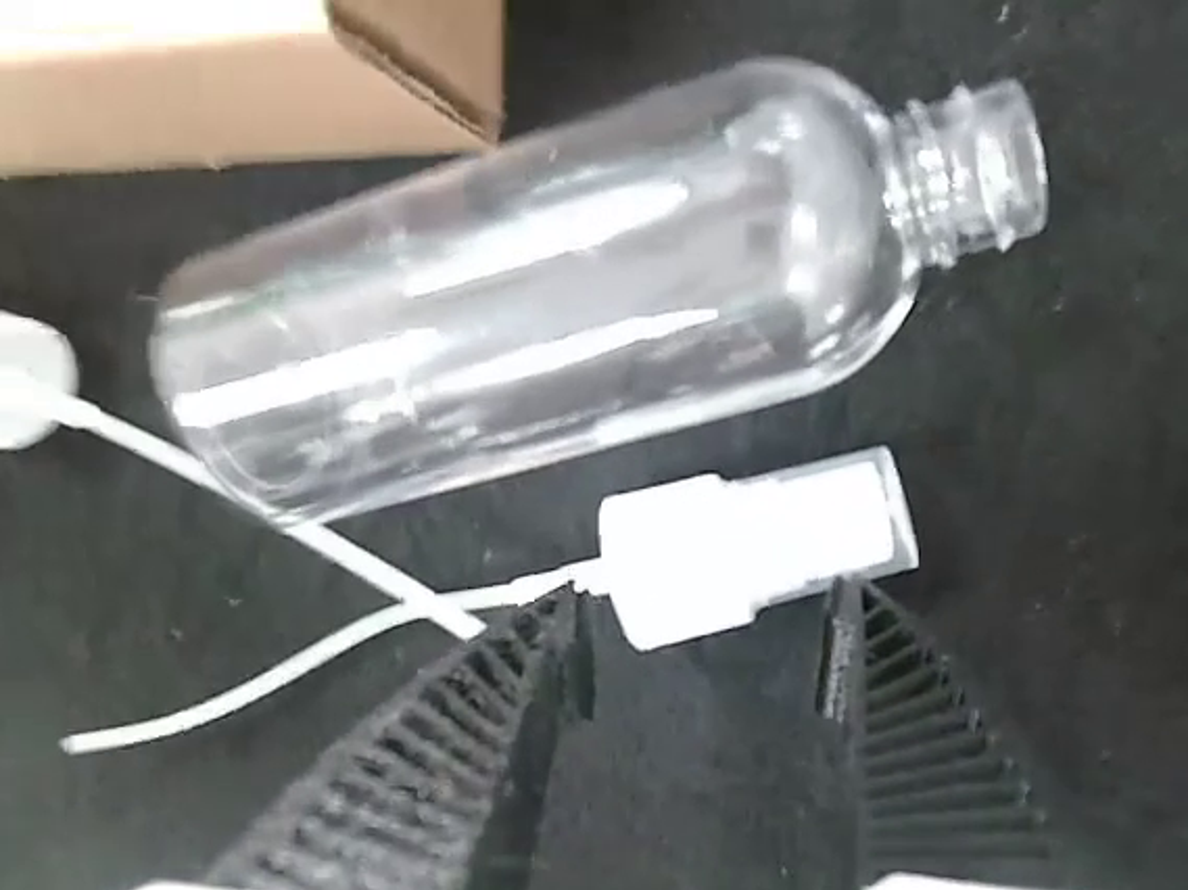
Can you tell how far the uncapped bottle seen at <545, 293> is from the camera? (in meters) 0.120 meters.
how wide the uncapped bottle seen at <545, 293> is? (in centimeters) 4.1 centimeters.
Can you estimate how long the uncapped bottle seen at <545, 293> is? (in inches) 4.4 inches.
